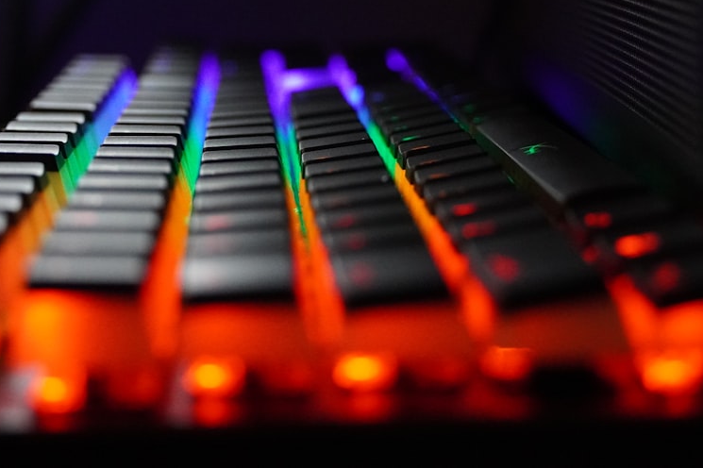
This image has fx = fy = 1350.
Depth estimate for pixel x=702, y=337, please. Roughly is fine. Reply in plain English.
Answer:
Pixel x=702, y=337 has a depth from the camera of 16 cm.
Compute the depth of pixel x=534, y=367 in camera coordinates. Roughly is fine. Reply in plain English.
Answer:
The distance from the camera to pixel x=534, y=367 comes out to 16 cm.
What's the camera depth reading for the black keycap at x=531, y=269? Roughly is fine. Reply in plain English.
Answer:
The camera is separated from the black keycap at x=531, y=269 by 16 cm.
Tell me the distance from the camera to pixel x=347, y=359. Roughly is fine. Reply in plain English.
Answer:
The scene depth at pixel x=347, y=359 is 16 cm.
What's the distance from my viewpoint to the spacebar? Roughly is fine. Reply in plain English.
Answer:
Seen from the camera, the spacebar lies at a depth of 21 cm.
Could you estimate how far pixel x=357, y=328 is from the camera? Roughly is fine. Reply in plain English.
Answer:
Pixel x=357, y=328 is at a depth of 16 cm.
Based on this photo, what's the distance between the black keycap at x=531, y=269 and pixel x=534, y=367? Roughly is fine. Reply in plain English.
Answer:
As the crow flies, the black keycap at x=531, y=269 to pixel x=534, y=367 is 1 cm.
